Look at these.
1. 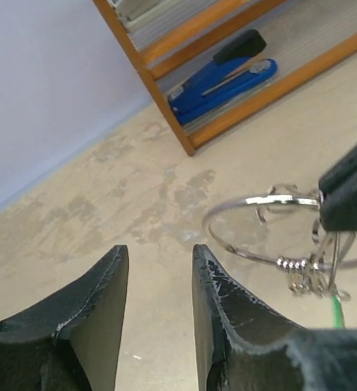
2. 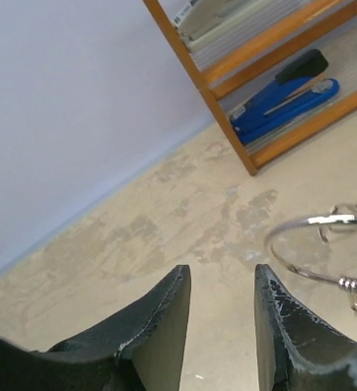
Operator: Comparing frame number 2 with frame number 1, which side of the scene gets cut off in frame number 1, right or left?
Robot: left
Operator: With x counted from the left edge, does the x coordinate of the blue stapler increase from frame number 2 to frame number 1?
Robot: no
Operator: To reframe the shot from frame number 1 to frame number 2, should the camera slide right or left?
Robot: left
